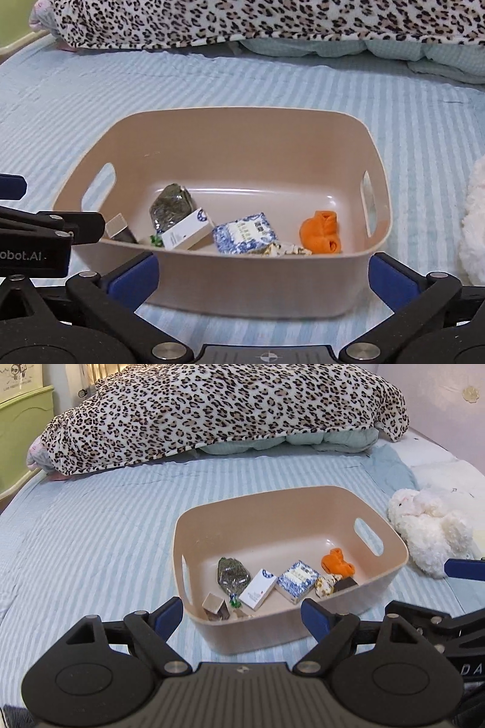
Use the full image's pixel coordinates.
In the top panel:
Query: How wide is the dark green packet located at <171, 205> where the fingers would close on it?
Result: 2.2 inches
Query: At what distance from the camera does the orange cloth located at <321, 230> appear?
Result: 13.5 inches
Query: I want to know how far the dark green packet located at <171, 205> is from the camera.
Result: 14.7 inches
